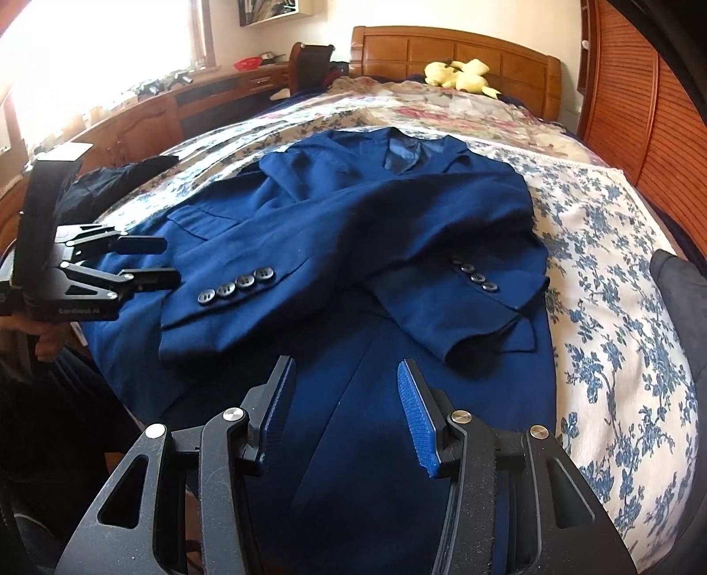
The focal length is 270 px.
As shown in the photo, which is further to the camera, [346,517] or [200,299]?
[200,299]

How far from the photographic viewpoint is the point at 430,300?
18.9 cm

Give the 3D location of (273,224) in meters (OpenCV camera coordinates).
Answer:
(-0.065, -0.062, 0.234)

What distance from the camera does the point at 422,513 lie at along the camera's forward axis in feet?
0.305

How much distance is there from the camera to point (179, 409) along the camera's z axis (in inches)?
5.16

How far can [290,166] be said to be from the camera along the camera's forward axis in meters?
0.370

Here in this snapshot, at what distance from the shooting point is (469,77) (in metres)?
1.096

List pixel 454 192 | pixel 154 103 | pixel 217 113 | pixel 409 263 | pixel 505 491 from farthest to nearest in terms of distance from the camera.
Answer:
pixel 217 113 > pixel 154 103 > pixel 454 192 > pixel 409 263 > pixel 505 491

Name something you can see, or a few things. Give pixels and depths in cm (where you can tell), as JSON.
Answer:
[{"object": "desk", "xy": [146, 119], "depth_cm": 80.1}, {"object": "dark garment", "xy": [681, 283]}]

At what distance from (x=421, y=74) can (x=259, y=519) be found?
80.06 inches

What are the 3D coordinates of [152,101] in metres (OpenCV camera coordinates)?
(-0.905, -0.894, 0.781)

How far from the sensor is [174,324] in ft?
0.507

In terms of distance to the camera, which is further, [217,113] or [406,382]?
[217,113]

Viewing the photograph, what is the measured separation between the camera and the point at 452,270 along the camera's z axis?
0.727 ft

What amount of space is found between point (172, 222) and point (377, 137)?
43.2cm

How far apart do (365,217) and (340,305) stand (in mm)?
88

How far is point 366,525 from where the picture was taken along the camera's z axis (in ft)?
0.305

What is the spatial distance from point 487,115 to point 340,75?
101.1 centimetres
